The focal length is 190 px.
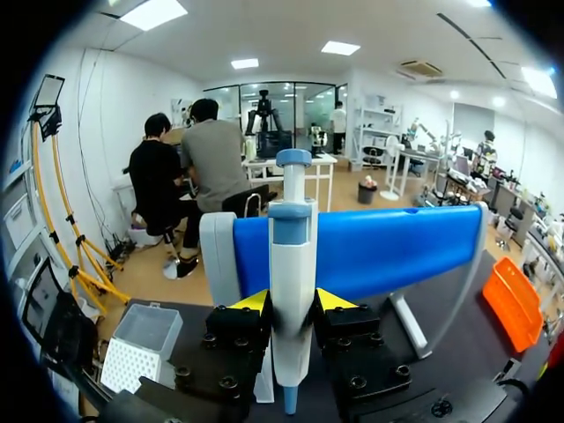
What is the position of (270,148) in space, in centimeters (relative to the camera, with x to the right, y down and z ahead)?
(-18.8, -68.4, 168.2)

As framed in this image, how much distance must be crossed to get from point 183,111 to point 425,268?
185.57 inches

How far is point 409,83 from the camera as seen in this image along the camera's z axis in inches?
123.44

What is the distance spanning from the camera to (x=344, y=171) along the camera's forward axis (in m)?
3.757

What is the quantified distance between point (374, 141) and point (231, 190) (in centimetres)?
404.9

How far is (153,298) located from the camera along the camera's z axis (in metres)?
1.119

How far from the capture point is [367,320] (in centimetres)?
7.0

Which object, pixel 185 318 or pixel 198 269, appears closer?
pixel 185 318

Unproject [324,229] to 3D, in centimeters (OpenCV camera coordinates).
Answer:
(2.2, 0.6, 11.9)

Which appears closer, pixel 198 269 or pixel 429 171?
pixel 198 269

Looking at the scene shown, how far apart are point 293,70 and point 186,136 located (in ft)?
15.147

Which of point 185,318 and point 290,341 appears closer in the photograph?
point 290,341

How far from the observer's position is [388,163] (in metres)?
3.029

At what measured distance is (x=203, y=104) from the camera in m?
0.979

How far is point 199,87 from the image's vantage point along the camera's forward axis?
369.3cm

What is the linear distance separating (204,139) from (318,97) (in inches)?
194.68

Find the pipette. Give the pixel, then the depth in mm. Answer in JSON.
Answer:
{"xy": [291, 291], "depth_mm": 91}

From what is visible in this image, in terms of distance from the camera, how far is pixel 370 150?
256.1cm
